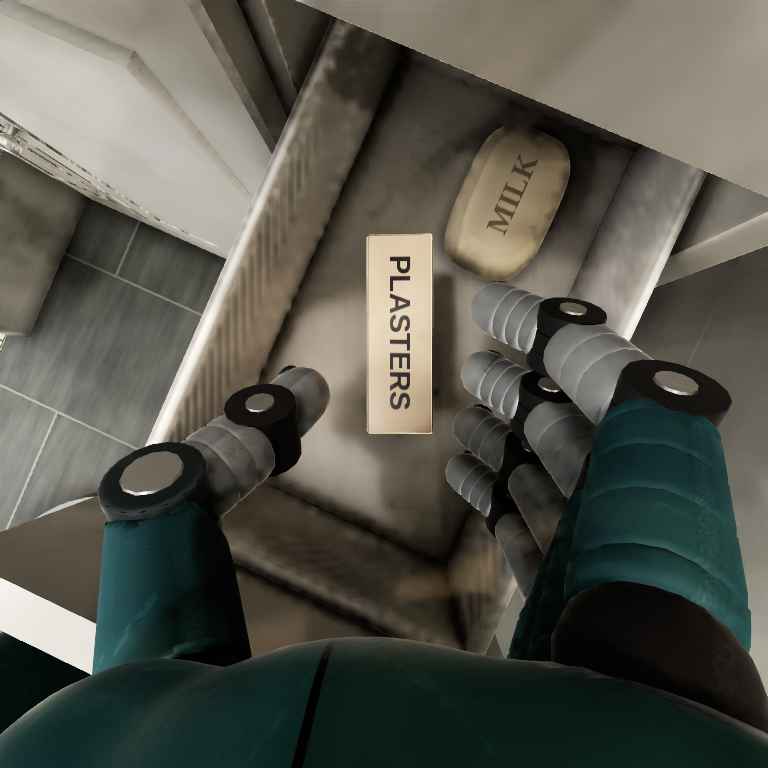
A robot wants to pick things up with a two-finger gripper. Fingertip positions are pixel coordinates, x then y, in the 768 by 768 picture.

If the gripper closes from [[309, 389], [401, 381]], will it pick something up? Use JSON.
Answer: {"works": false, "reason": "finger_hits_object"}

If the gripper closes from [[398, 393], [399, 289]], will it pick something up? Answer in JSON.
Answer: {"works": false, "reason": "too_narrow"}

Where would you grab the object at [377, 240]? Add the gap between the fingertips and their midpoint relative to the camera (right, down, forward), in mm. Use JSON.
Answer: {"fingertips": [[347, 341], [451, 341]], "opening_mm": 46, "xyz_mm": [7, -19, 184]}

